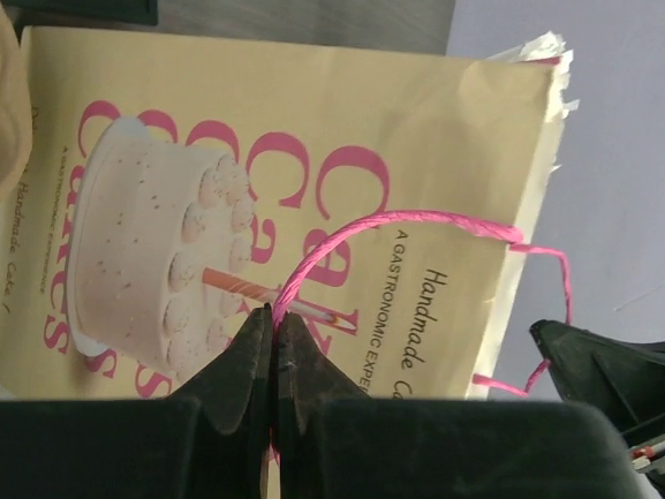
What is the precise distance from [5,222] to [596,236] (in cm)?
75.2

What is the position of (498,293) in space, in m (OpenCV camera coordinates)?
(0.057, 0.015, 0.181)

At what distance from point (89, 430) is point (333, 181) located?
171 millimetres

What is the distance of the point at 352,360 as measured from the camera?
194 millimetres

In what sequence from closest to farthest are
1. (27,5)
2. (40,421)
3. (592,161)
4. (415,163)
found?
1. (40,421)
2. (415,163)
3. (27,5)
4. (592,161)

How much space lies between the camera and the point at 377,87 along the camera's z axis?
7.40 inches

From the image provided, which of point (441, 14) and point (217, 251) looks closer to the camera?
point (217, 251)

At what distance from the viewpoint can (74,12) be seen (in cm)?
27.8

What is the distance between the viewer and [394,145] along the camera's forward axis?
0.611ft

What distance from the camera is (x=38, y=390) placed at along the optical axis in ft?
0.88

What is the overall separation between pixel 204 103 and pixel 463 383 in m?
0.16

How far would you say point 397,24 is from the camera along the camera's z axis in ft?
2.12

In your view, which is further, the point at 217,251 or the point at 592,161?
the point at 592,161

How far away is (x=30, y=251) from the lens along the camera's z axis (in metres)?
0.26

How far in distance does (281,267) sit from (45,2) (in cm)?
21.0

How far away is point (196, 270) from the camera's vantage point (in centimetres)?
21.2

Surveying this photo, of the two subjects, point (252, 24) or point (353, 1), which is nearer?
point (252, 24)

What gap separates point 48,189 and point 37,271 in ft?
0.15

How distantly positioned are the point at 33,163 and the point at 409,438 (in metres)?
0.29

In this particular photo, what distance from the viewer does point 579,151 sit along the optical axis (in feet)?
2.49

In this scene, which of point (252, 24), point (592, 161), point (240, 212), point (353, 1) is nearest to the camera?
point (240, 212)

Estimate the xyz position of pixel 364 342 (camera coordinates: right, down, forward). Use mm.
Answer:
(12, 36, 193)

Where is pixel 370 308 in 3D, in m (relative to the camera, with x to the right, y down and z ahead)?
(0.014, 0.022, 0.192)
